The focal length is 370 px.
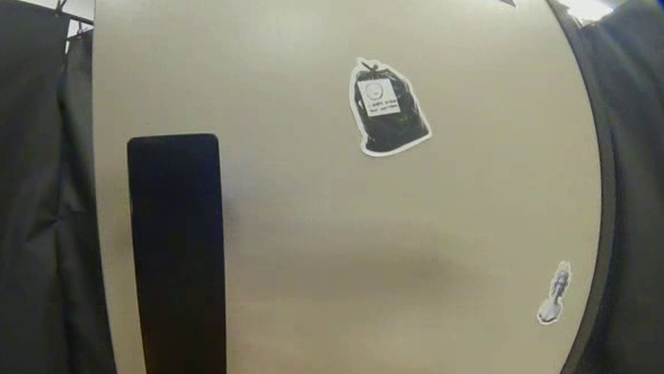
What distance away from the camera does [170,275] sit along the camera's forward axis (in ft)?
0.321

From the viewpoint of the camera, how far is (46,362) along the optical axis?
2.179 feet

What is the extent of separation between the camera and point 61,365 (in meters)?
0.701

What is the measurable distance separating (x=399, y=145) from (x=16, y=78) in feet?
3.914

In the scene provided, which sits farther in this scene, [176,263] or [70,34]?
[70,34]

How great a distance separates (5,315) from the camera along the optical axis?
600 millimetres

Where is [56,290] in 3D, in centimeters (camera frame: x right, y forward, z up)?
(-75.0, 77.7, -32.2)

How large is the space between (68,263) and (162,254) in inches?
39.41

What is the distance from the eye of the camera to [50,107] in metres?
0.904

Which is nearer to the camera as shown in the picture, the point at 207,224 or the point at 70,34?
the point at 207,224

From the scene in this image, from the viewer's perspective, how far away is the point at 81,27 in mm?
1112

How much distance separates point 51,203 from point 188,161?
3.425 feet

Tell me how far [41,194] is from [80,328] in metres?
0.470

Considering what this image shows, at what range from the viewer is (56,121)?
922mm

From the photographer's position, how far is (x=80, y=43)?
3.425 feet

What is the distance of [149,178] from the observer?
0.315 ft

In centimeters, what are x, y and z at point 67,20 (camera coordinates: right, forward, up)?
(-91.9, 103.7, 81.3)

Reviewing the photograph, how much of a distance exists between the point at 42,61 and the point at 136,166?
1283 millimetres

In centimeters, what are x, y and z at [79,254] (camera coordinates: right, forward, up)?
(-68.4, 82.5, -20.2)
